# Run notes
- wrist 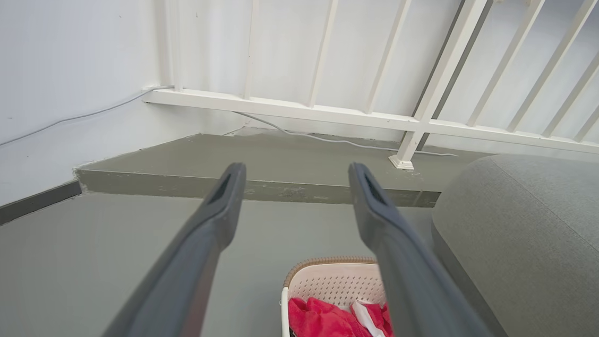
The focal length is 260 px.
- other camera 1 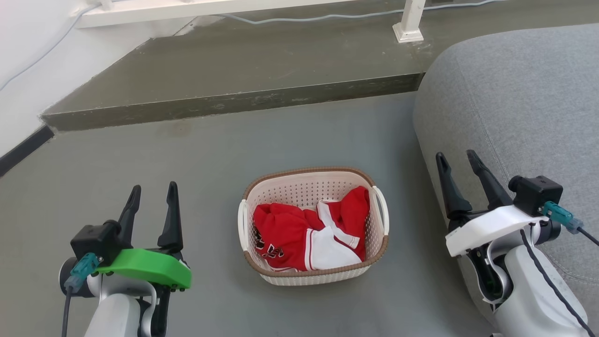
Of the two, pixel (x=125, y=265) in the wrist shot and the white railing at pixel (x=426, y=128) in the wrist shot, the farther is the white railing at pixel (x=426, y=128) in the wrist shot.
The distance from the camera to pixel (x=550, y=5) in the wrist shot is 32 in.
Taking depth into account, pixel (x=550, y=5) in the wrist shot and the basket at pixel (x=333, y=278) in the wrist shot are 43 in apart.
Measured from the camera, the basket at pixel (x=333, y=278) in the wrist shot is 20 in away.
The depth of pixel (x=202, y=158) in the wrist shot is 31 in.
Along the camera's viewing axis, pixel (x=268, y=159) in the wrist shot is 33 in out.
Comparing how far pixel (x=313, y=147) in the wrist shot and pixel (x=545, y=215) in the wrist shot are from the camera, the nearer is pixel (x=545, y=215) in the wrist shot.
